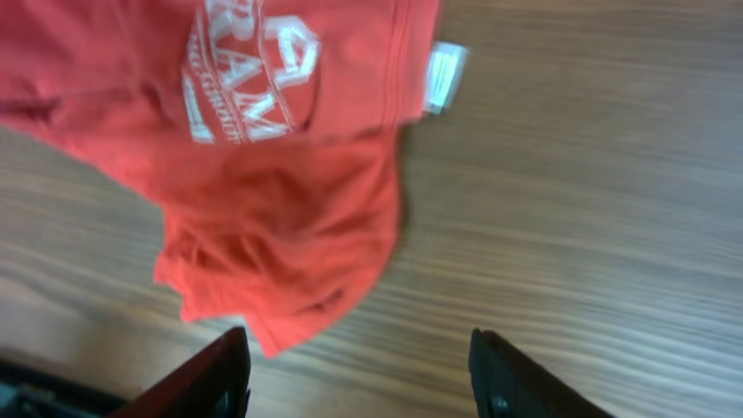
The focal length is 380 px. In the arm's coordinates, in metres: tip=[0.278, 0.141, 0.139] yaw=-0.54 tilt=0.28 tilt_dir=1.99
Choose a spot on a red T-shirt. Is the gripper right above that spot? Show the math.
Red T-shirt: at (233, 102)
Spot straight below the gripper: (425, 203)
Error right in the picture ≈ -0.120 m
Error up in the picture ≈ 0.061 m
Picture right, in the arm's axes = (cos(yaw), sin(yaw)) = (cos(-0.54), sin(-0.54)) = (0.858, -0.514)
Picture up, in the arm's axes = (-sin(yaw), cos(yaw)) = (0.514, 0.858)
Move = error right * picture right + error up * picture up = -0.120 * (0.858, -0.514) + 0.061 * (0.514, 0.858) = (-0.072, 0.114) m
Goal = tip + move = (0.278, 0.141) + (-0.072, 0.114) = (0.206, 0.255) m
Distance to move = sqrt((-0.072)^2 + 0.114^2) = 0.135 m
Lined up (within 0.02 m)? 0.135 >= 0.02, so no
